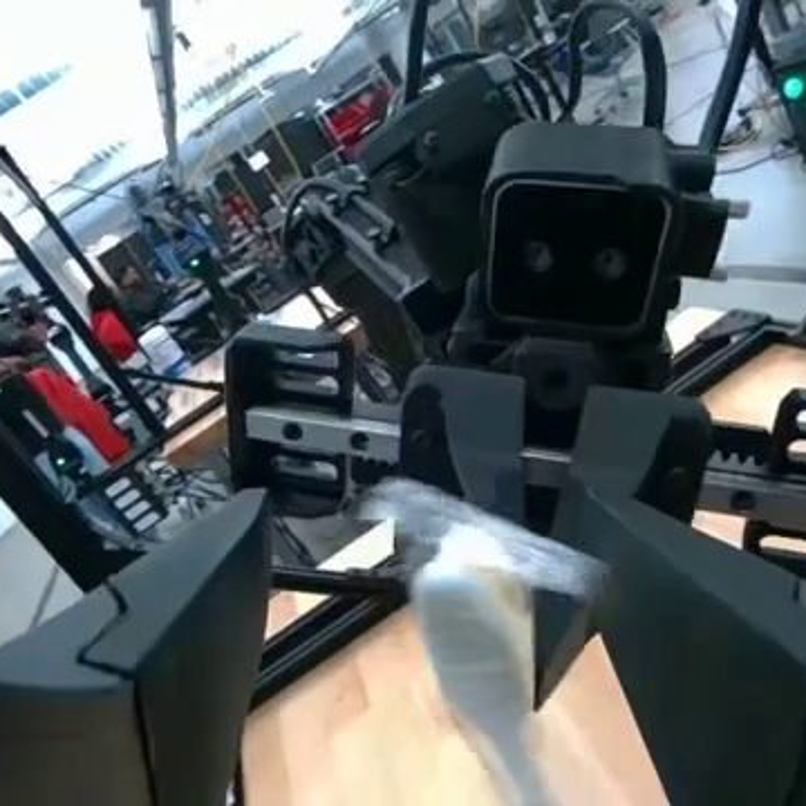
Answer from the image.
Is the brush at pixel (480, 587) within a radius of 3 cm around the gripper fingertips?
yep
